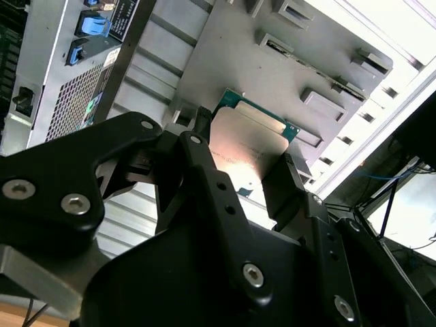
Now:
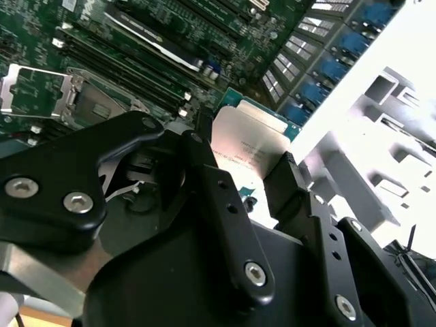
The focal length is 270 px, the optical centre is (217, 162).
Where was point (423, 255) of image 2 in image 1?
[403, 245]
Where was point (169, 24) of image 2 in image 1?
out of view
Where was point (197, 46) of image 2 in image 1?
out of view
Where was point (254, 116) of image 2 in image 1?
moved
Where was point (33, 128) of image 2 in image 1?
out of view
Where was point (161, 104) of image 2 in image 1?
[11, 24]
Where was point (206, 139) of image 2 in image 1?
on the gripper
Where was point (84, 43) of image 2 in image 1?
out of view
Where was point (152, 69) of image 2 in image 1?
out of view
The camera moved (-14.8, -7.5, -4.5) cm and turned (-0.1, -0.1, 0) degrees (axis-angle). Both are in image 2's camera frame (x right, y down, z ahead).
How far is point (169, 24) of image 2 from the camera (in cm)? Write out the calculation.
Same point in image 1: out of view, so can't triangulate
Estimated depth ≈ 28.2 cm
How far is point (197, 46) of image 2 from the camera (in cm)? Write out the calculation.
Same point in image 1: out of view, so can't triangulate
Estimated depth ≈ 29.3 cm
